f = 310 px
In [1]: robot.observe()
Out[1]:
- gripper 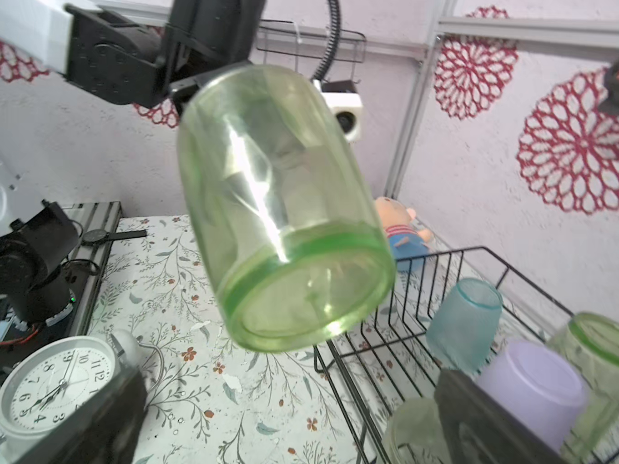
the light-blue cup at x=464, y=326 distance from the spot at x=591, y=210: 309 mm.
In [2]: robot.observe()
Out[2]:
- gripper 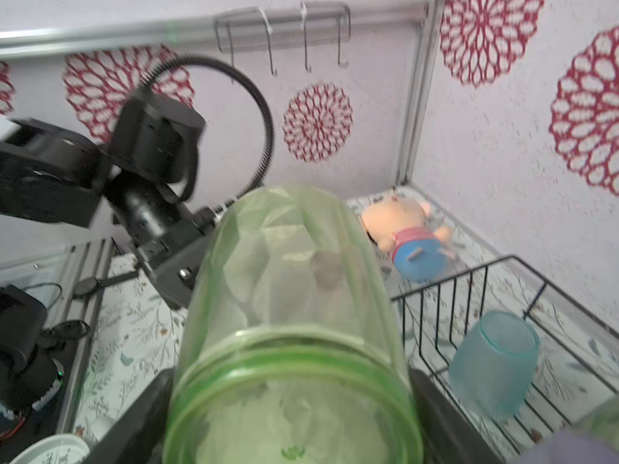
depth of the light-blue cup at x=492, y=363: 333 mm.
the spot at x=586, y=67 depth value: 429 mm.
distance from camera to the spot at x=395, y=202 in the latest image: 561 mm.
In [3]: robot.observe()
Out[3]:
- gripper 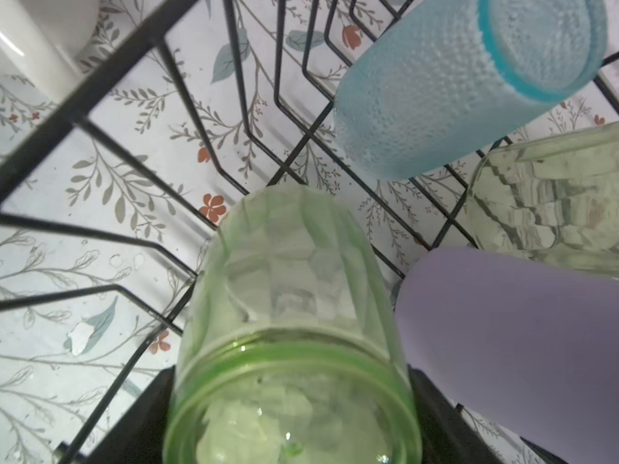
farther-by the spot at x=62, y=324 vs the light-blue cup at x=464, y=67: 57 mm.
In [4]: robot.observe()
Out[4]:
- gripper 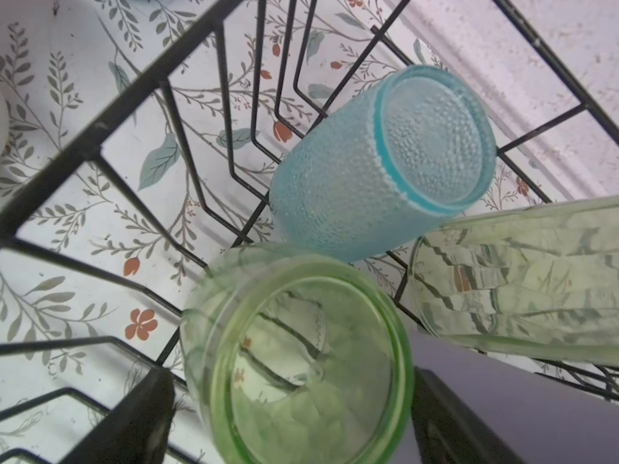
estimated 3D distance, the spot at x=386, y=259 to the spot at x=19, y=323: 227 mm.
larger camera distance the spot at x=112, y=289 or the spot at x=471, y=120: The spot at x=112, y=289.
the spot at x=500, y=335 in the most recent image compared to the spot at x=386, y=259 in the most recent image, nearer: The spot at x=500, y=335 in the most recent image.
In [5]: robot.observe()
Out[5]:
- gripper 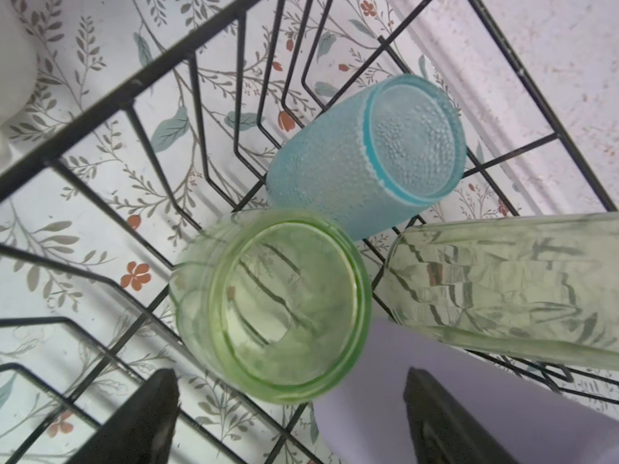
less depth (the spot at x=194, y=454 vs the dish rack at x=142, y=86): The dish rack at x=142, y=86.
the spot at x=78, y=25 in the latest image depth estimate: 181 mm.
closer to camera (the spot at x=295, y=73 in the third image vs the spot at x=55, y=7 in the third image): The spot at x=55, y=7 in the third image.
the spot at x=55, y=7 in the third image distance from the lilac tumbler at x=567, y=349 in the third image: 243 mm.
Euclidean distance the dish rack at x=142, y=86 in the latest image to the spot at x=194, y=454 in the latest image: 200 mm.
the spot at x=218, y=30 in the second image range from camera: 490 mm.
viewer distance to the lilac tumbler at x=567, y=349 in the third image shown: 116 mm.
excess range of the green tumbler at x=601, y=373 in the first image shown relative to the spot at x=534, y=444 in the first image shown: 231 mm.
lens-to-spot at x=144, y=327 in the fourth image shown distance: 172 mm.
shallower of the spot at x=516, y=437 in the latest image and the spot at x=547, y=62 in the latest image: The spot at x=516, y=437 in the latest image.
